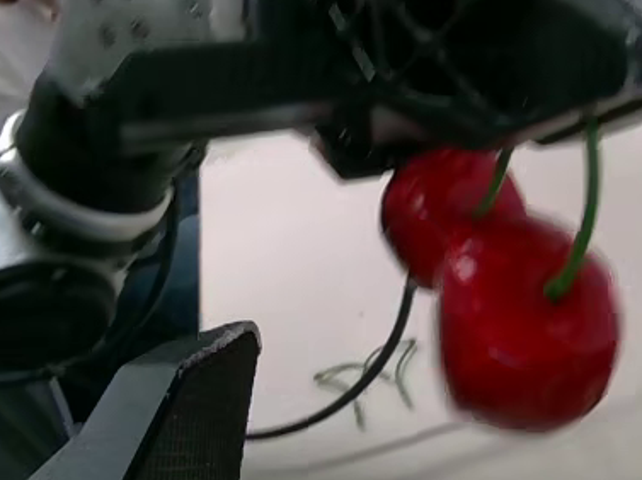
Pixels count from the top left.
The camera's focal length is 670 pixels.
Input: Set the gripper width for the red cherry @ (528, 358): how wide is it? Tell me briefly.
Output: About 2.3 centimetres, judging by the image.
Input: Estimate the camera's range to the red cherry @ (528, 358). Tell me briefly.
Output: About 8.2 centimetres from the camera.
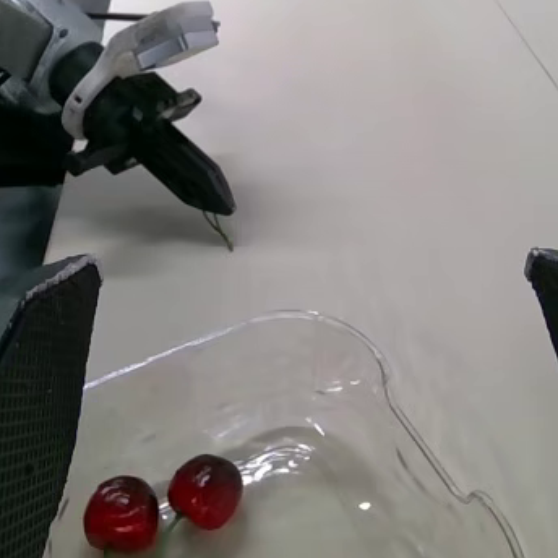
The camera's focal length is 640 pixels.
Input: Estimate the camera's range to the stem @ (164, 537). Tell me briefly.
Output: About 27.5 centimetres from the camera.
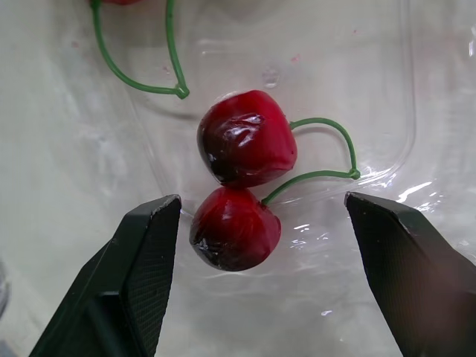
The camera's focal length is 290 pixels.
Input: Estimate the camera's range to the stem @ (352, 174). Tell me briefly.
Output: About 11.3 centimetres from the camera.
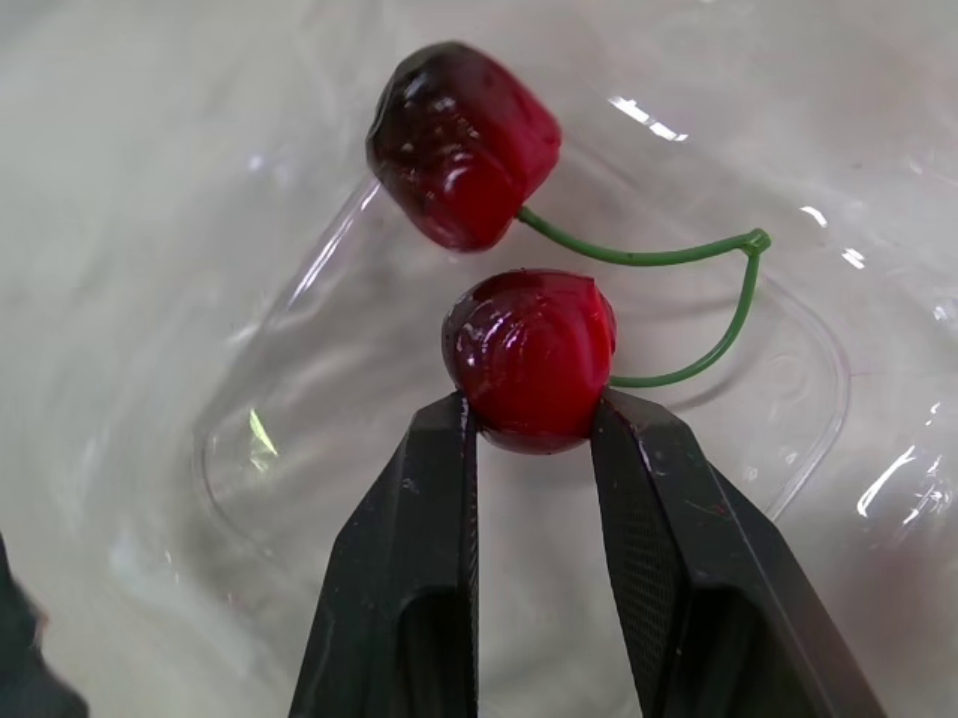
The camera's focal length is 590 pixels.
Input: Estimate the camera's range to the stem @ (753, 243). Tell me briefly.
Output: About 10.9 centimetres from the camera.
